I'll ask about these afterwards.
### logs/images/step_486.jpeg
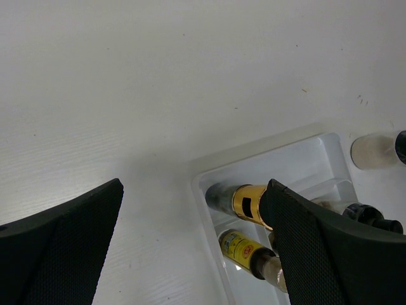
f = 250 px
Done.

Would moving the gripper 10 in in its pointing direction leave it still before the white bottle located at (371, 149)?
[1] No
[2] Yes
1
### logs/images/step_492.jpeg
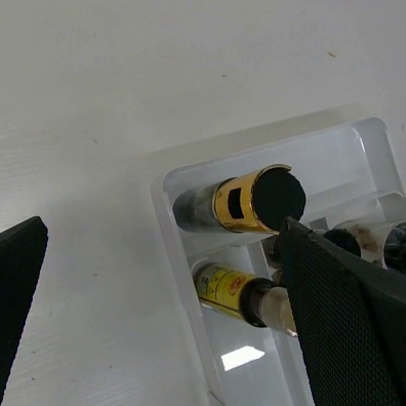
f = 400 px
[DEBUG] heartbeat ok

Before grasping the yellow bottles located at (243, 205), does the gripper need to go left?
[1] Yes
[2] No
2
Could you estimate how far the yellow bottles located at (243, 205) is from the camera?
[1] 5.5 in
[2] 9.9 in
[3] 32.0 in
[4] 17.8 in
2
